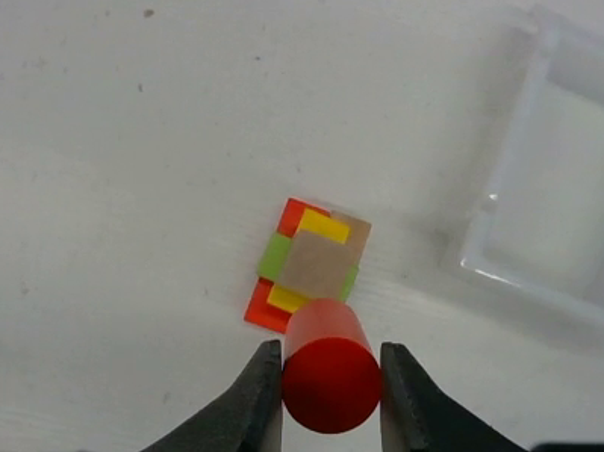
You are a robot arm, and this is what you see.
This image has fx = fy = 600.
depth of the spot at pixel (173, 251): 361 mm
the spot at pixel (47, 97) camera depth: 371 mm
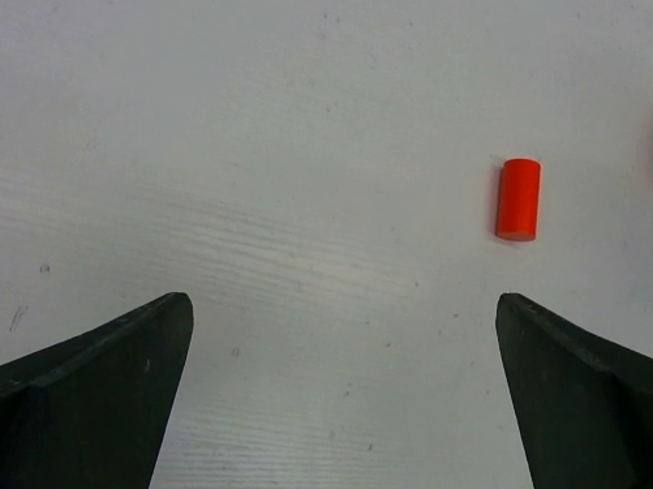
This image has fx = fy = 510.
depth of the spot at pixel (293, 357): 264 mm
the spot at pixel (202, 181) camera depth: 259 mm
